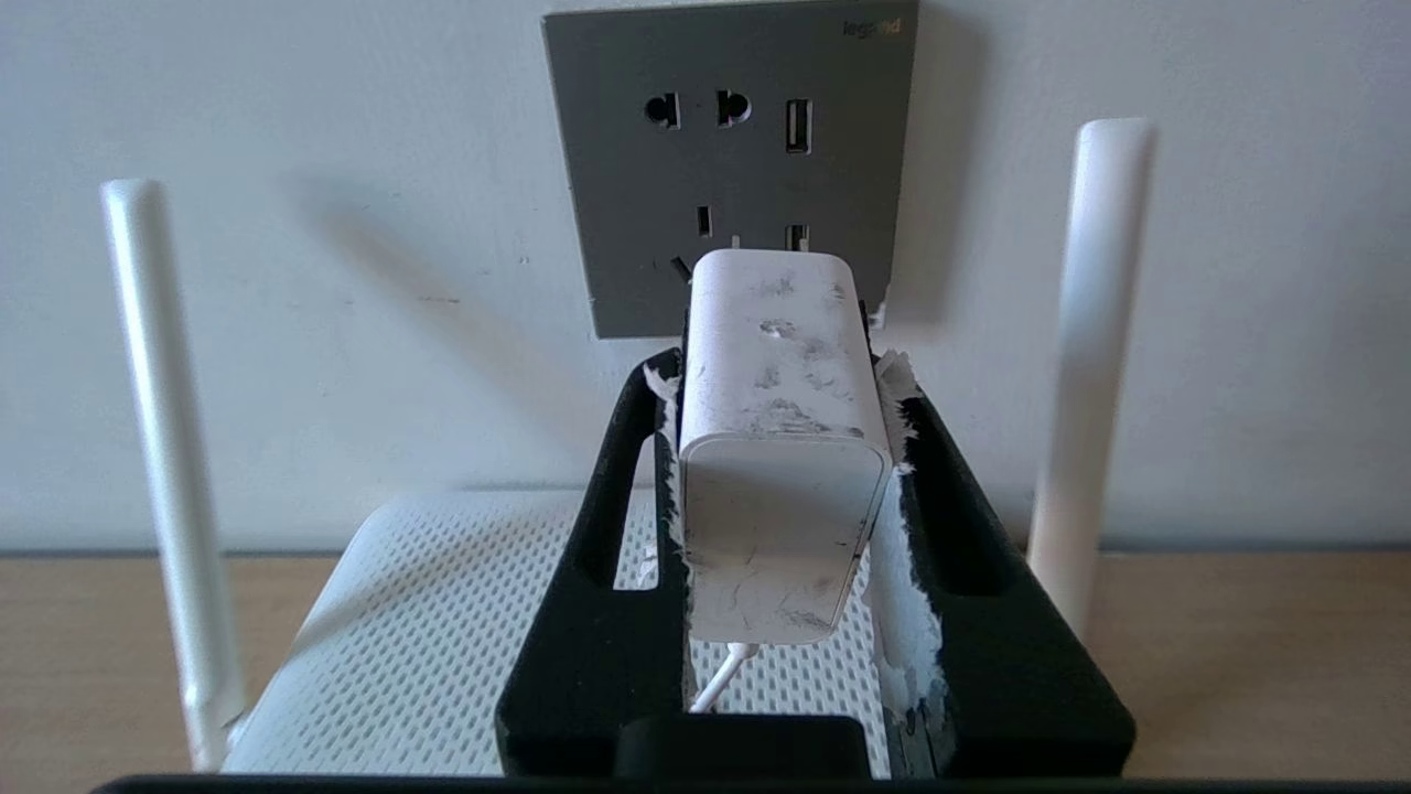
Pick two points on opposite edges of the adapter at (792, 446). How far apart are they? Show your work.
Real size ≈ 2.8 cm
Edge pixels: (681, 446), (887, 446)
Apparent size = 887 - 681 = 206 px
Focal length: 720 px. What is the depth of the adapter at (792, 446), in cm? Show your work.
Distance = focal length × real size / apparent size = 720 × 2.8 / 206 = 9.8 cm
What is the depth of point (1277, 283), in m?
0.22
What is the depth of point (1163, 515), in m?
0.28
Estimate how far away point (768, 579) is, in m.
0.12
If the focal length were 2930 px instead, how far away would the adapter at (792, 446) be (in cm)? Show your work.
Distance = focal length × real size / apparent size = 2930 × 2.8 / 206 = 39.8 cm
